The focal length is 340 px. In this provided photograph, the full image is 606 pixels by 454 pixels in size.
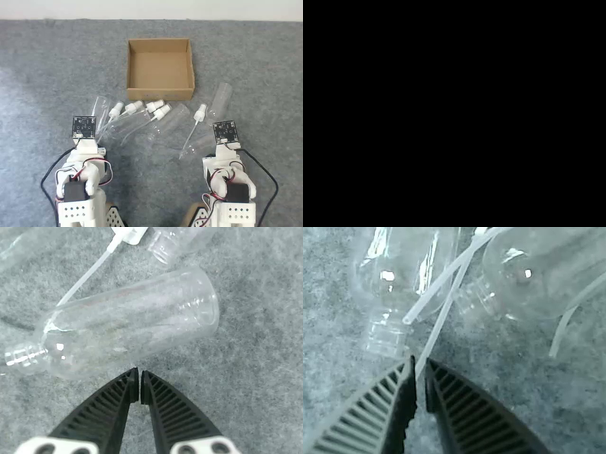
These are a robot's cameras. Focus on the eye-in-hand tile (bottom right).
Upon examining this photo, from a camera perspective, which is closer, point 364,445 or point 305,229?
point 364,445

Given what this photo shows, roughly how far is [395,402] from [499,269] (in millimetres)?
89

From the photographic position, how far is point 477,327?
0.526ft

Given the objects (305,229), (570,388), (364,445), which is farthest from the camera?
(305,229)

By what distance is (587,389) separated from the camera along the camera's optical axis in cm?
15.1

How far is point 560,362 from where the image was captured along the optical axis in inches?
6.08

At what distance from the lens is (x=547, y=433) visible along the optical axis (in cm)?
14.8

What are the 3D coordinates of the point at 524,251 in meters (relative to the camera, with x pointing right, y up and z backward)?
(0.034, 0.043, -0.164)

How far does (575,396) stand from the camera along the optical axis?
0.151 meters

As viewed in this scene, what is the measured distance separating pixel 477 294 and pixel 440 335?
27mm

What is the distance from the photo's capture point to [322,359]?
160 millimetres

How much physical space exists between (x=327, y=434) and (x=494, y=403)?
0.158ft

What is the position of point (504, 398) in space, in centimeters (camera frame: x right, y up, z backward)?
(2.2, -2.5, -15.2)

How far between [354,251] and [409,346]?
0.058 meters

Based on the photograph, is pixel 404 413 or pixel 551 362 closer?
pixel 404 413

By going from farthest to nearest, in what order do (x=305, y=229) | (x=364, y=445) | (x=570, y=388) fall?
(x=305, y=229) → (x=570, y=388) → (x=364, y=445)

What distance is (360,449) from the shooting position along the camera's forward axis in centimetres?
9.0

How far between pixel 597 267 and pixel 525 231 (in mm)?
38

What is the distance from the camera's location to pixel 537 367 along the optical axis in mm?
155

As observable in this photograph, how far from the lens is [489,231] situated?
0.167 m

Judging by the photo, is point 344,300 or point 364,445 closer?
point 364,445

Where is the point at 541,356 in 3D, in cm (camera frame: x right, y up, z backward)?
(3.9, -0.7, -15.6)

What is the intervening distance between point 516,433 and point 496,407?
0.038 ft
